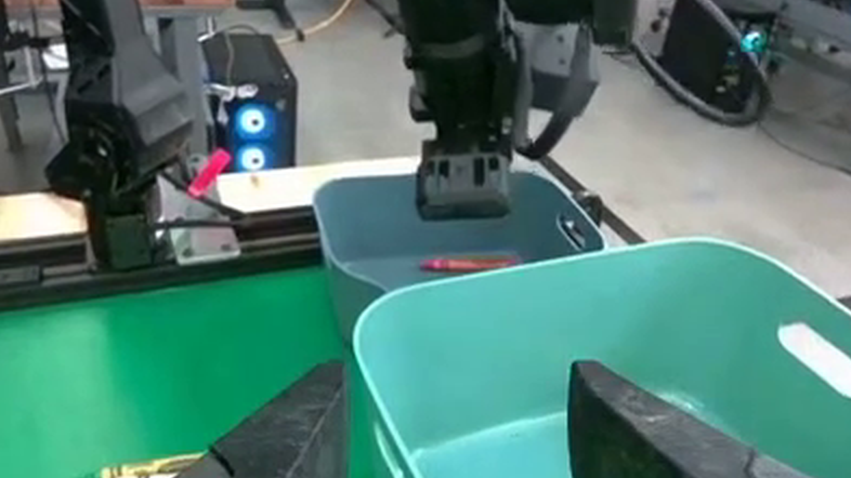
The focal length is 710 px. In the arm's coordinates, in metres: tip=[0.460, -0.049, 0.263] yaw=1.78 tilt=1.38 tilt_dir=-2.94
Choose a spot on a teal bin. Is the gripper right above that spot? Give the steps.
Teal bin: at (687, 310)
Where the gripper would land: below the picture
Gap right in the picture ≈ 0.180 m
Gap up in the picture ≈ 0.300 m
Picture right, in the arm's axes = (cos(yaw), sin(yaw)) = (cos(1.78), sin(1.78)) = (-0.208, 0.978)
Picture up, in the arm's axes = (-sin(yaw), cos(yaw)) = (-0.978, -0.208)
Move = gap right × picture right + gap up × picture up = 0.180 × (-0.208, 0.978) + 0.300 × (-0.978, -0.208) = (-0.331, 0.114) m
Goal = tip + move = (0.460, -0.049) + (-0.331, 0.114) = (0.129, 0.065) m
Length of the move = √((-0.331)² + 0.114²) = 0.350 m
Lined up (within 0.02 m)? 0.350 ≥ 0.02, so no
